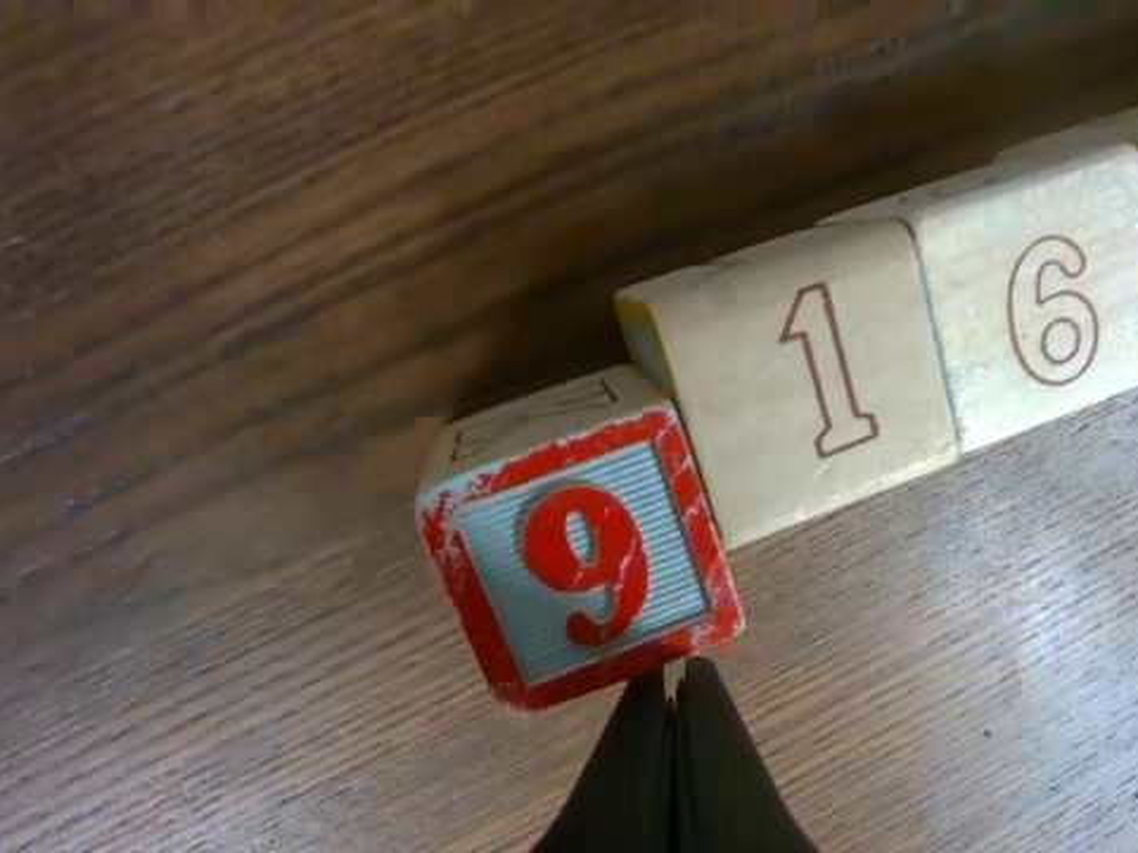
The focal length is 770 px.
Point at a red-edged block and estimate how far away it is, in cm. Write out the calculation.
Location: (572, 541)
Opposite edges: (445, 585), (702, 493)
Size in the image = sqrt((702 - 445)^2 + (585 - 493)^2) = 273 px
Physical size ≈ 2.8 cm
Depth = focal length * physical size / size in the image = 770 * 2.8 / 273 = 7.9 cm
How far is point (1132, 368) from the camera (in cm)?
9.3
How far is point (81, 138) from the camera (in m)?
0.091
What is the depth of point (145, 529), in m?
0.102
